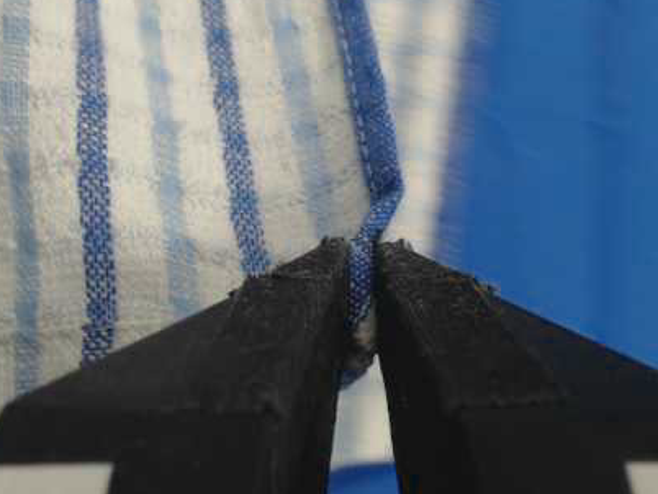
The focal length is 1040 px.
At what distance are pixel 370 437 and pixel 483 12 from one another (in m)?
0.102

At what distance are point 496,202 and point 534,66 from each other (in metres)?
0.035

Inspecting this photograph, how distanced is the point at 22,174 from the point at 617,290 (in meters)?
0.128

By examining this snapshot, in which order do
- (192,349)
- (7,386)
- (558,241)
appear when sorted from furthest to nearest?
(558,241), (7,386), (192,349)

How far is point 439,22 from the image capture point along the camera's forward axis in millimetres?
236

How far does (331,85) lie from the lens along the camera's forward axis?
19.6 centimetres

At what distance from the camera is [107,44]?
0.192 meters

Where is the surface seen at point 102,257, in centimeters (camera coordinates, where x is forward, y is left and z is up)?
(18.4, 4.0, -0.2)

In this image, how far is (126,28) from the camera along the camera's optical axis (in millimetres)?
195

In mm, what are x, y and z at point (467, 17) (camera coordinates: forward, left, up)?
(237, -32, 53)

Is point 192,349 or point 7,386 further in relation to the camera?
point 7,386

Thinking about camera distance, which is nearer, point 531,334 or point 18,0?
point 531,334

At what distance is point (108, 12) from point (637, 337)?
130 millimetres

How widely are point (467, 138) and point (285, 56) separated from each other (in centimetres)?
5.2

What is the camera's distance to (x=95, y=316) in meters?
0.184

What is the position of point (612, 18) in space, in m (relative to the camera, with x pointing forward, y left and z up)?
(0.247, -0.067, 0.054)

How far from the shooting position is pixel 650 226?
0.770 ft

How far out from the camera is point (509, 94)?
0.237 meters

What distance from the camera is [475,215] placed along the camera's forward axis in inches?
8.95

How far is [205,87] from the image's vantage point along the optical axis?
19.8cm

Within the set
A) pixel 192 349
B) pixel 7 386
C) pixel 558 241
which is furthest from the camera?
pixel 558 241

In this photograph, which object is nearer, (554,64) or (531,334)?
(531,334)

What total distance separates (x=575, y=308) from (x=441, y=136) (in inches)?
1.87
